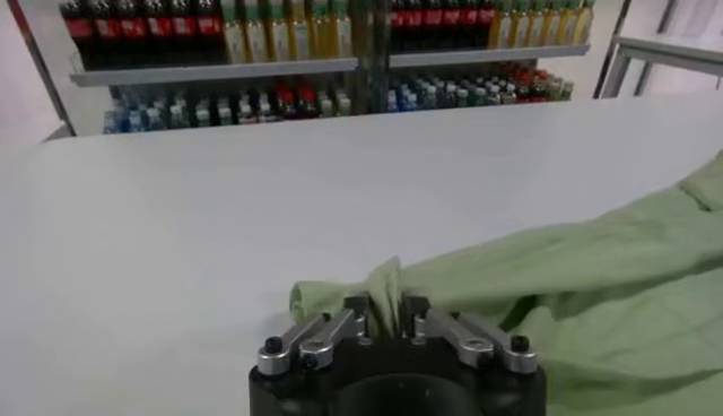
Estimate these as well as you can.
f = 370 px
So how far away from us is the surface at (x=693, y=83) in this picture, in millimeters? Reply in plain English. From the lens, the surface at (x=693, y=83) is about 2468 millimeters away.
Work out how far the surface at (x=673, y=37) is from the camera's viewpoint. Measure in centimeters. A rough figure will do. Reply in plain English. Looking through the camera, the surface at (x=673, y=37) is about 133 centimeters away.
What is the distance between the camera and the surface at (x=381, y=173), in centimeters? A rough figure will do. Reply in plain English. The surface at (x=381, y=173) is at a depth of 43 centimeters.
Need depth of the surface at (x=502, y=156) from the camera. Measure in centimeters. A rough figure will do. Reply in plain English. From where the picture was taken, the surface at (x=502, y=156) is about 47 centimeters away.
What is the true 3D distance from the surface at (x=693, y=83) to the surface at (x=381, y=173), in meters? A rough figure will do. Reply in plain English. Measured in 3D, the distance from the surface at (x=693, y=83) to the surface at (x=381, y=173) is 3.10 meters.
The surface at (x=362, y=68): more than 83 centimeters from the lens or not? yes
